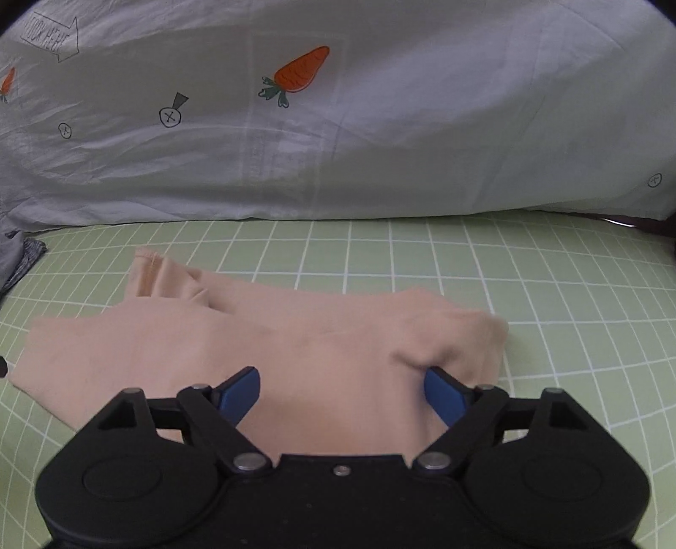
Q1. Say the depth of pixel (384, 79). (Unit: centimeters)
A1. The camera is 19.9cm from pixel (384, 79).

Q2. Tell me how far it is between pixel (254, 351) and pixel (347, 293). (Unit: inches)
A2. Around 3.4in.

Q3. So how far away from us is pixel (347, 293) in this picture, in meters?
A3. Approximately 0.234m.

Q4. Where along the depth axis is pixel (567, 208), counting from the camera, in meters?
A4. Roughly 0.292m.

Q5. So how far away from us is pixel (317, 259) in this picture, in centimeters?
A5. About 26.8cm from the camera.

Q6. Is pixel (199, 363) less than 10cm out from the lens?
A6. No

